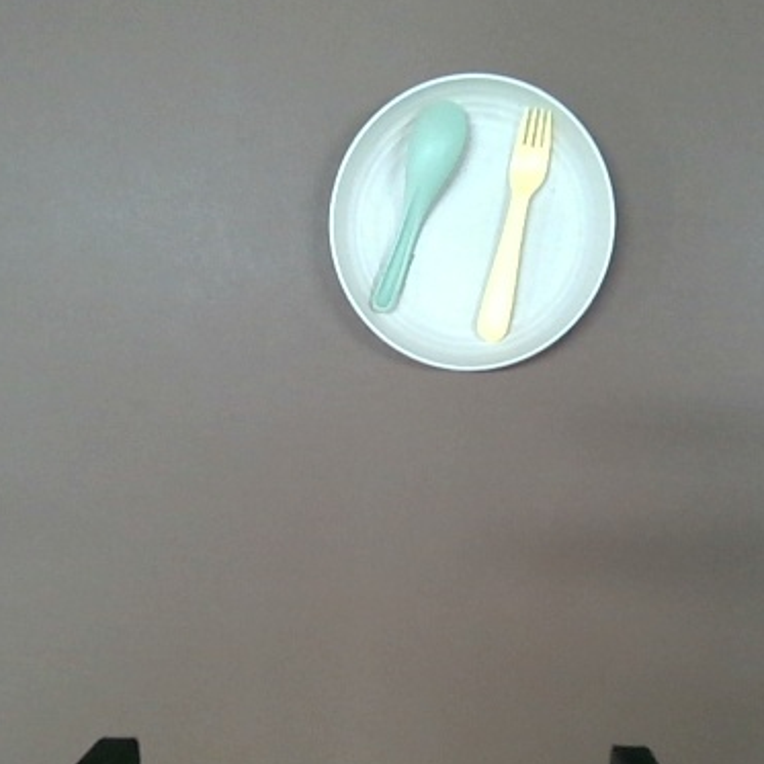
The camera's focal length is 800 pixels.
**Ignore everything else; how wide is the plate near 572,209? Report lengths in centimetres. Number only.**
20.2

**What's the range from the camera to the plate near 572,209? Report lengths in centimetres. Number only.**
56.9

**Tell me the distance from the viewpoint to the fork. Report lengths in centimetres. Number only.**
55.6

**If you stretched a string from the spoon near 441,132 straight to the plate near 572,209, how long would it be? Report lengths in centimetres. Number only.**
10.8

